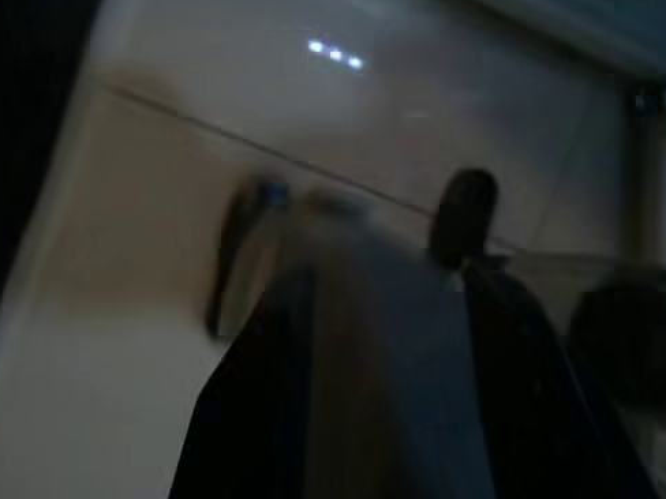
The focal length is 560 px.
> What distance separates the spot at (x=663, y=250) from the camera? (in centimetres) Digits only.
67.4
> Tell me if the spot at (x=183, y=296) is beyond 80 cm from the camera. Yes or no?
no
> Determine whether the spot at (x=268, y=312) is positioned farther from the camera than the spot at (x=30, y=360). Yes or no?
no
> What is the depth separation between the spot at (x=272, y=314) and the spot at (x=112, y=85), the farther of the two? (in centimetres) Digits only.
48.4
> Are the camera and the spot at (x=571, y=4) separated by more than 100 cm? Yes or no?
no
